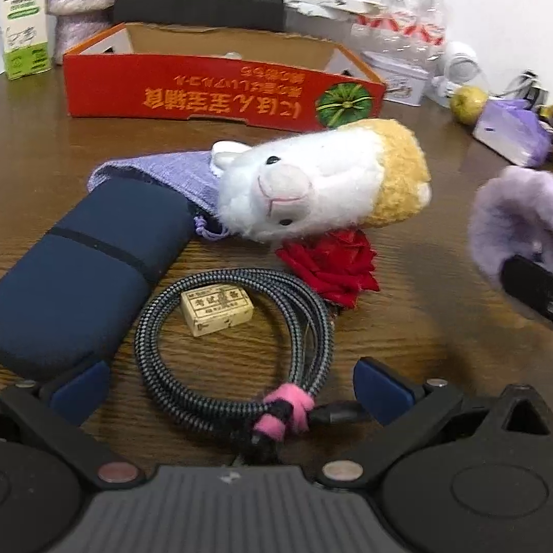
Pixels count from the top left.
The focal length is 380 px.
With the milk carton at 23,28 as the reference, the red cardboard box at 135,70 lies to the right in the picture.
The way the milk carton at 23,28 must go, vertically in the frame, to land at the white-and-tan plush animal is down.
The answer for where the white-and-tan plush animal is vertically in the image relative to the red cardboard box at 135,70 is down.
